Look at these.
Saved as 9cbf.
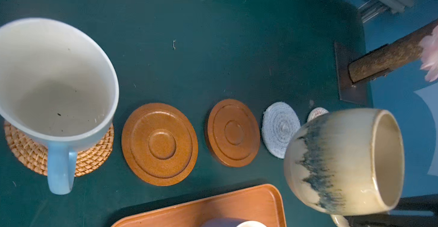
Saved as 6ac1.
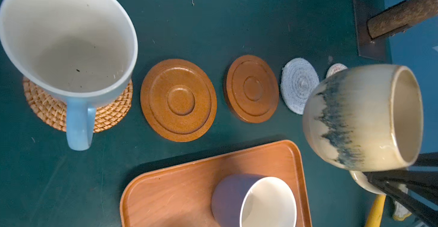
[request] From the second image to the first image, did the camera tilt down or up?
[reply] up
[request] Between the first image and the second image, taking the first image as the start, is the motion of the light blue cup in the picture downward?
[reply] no
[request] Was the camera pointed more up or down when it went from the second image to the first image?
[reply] up
